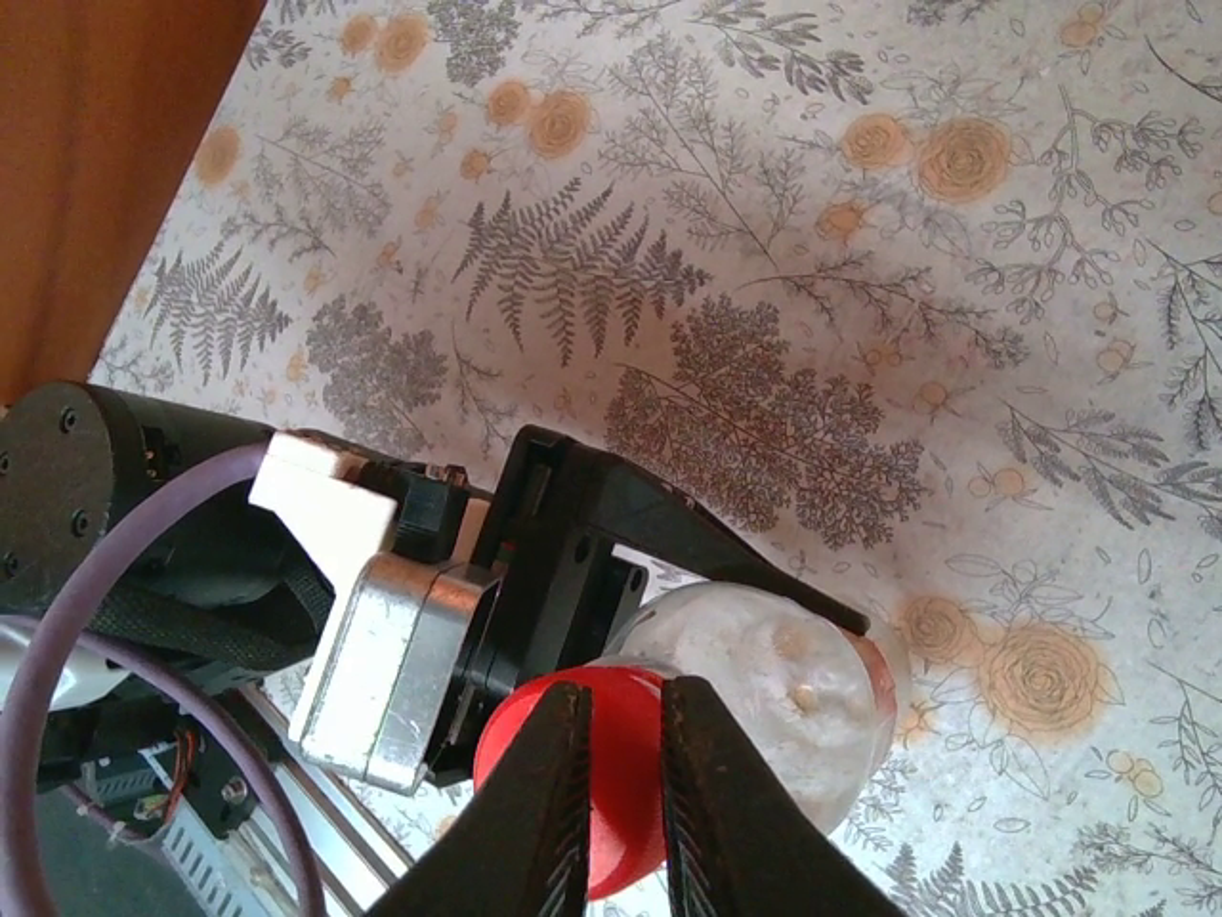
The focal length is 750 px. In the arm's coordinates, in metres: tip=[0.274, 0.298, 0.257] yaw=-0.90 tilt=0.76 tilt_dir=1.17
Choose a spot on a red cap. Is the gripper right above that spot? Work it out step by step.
Red cap: pixel (625, 768)
Where the gripper would land: (660, 703)
Offset right in the image ≈ -0.005 m
Offset up in the image ≈ -0.008 m
Image right, in the arm's axes = (cos(yaw), sin(yaw)) = (cos(-0.90), sin(-0.90)) = (0.622, -0.783)
Image up, in the arm's axes = (-sin(yaw), cos(yaw)) = (0.783, 0.622)
Move = offset right × image right + offset up × image up = -0.005 × (0.622, -0.783) + (-0.008) × (0.783, 0.622) = (-0.009, -0.001) m
New position = tip + move = (0.274, 0.298) + (-0.009, -0.001) = (0.265, 0.297) m
Distance to move = √((-0.009)² + (-0.001)²) = 0.009 m
Lined up (within 0.02 m)? 0.009 < 0.02, so yes
